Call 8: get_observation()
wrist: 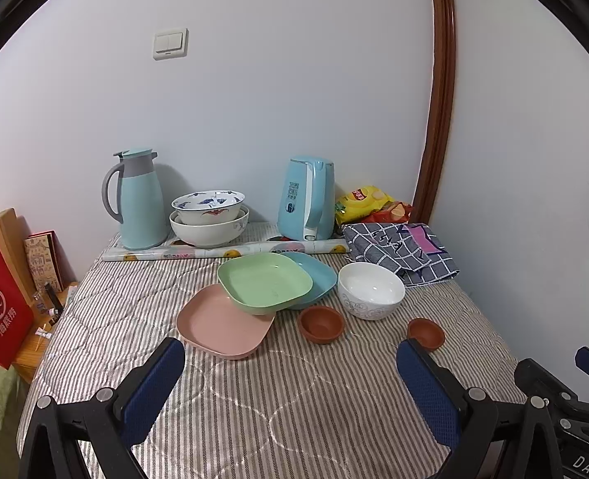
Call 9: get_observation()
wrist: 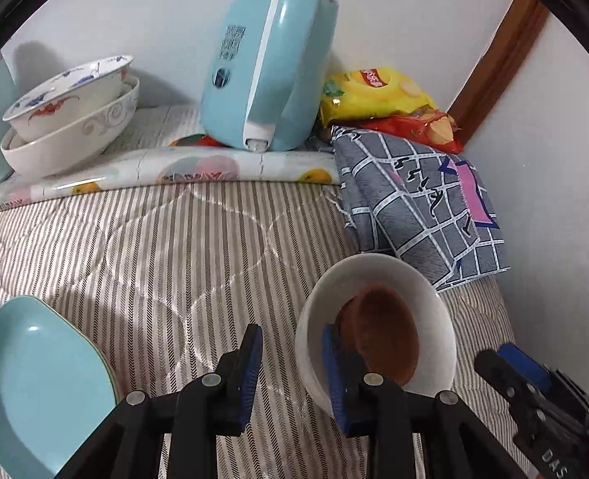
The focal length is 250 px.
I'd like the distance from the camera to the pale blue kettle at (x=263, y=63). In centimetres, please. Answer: 15.4 cm.
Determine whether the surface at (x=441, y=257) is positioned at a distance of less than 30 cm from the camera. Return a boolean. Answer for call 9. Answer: True
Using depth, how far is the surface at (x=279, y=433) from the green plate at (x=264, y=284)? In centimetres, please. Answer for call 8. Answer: 24.7 cm.
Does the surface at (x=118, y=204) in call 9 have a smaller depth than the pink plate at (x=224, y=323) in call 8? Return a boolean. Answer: True
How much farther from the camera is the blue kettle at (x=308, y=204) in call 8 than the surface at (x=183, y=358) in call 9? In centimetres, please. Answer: 41.3 cm.
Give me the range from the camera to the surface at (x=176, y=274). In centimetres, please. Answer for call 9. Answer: 18.4 cm.
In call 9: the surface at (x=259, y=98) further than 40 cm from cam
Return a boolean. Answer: False
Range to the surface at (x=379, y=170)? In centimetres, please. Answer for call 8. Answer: 74.7 cm.
